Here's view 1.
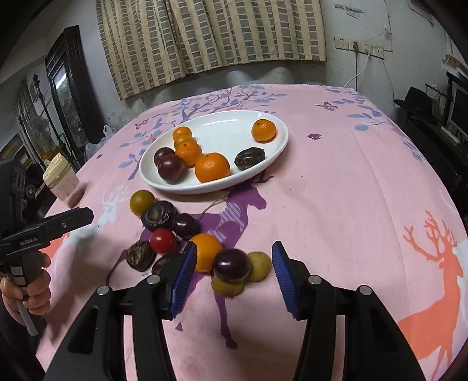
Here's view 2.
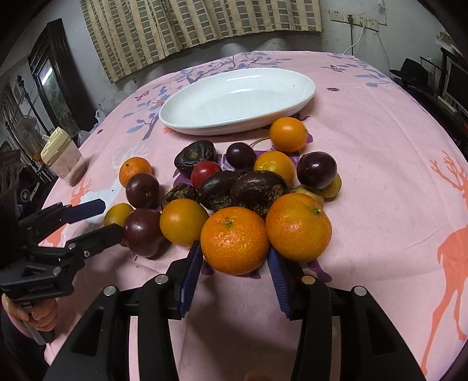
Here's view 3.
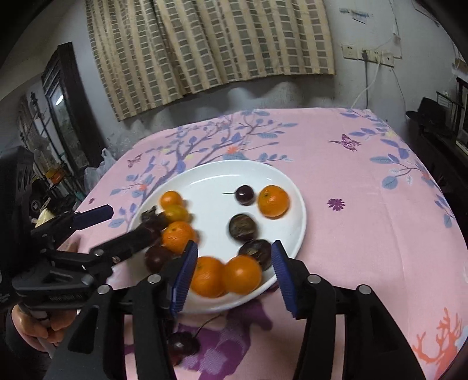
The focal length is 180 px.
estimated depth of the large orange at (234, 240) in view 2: 10 cm
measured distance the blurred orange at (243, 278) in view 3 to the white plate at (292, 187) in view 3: 14 cm
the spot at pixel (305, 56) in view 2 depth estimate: 46 cm
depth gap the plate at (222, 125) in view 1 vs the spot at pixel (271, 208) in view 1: 17 cm
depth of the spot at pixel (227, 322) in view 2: 10 cm
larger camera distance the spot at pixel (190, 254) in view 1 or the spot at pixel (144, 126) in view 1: the spot at pixel (144, 126) in view 1
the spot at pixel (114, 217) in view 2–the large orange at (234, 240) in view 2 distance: 12 cm
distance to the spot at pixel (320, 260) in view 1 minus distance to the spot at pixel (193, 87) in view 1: -86 cm
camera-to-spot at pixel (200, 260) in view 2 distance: 10 cm
